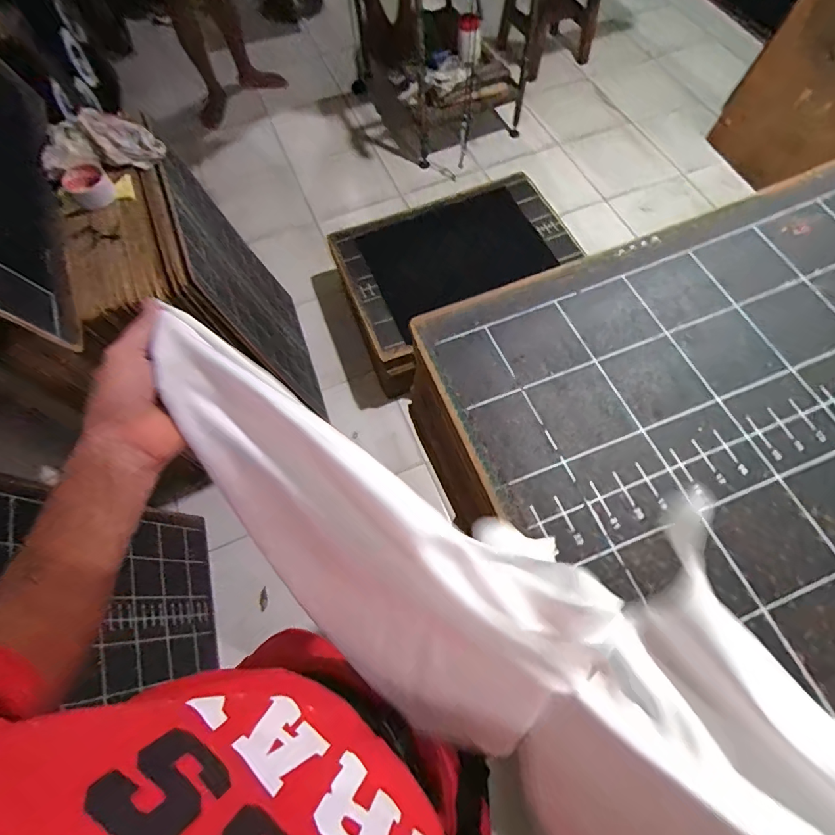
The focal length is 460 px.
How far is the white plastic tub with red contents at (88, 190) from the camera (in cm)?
94.1
